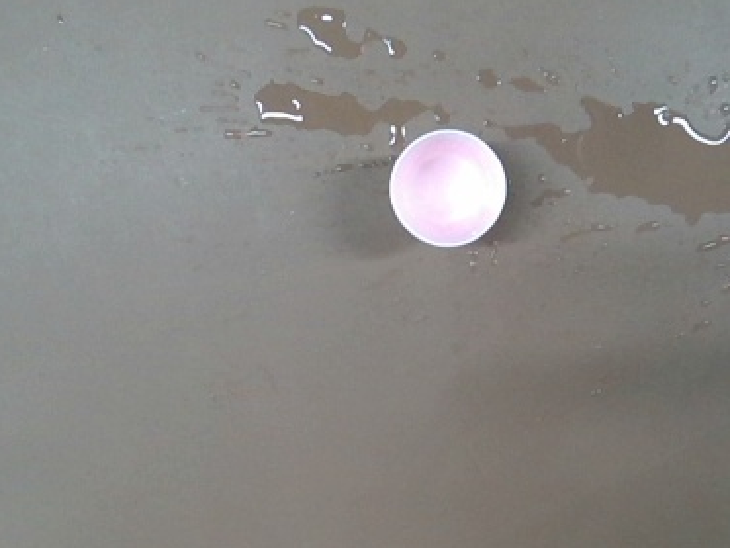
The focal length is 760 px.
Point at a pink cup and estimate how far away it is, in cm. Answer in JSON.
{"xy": [447, 186], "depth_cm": 53.0}
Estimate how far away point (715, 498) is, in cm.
64.2
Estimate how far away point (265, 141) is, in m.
0.579
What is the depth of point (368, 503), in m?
0.644
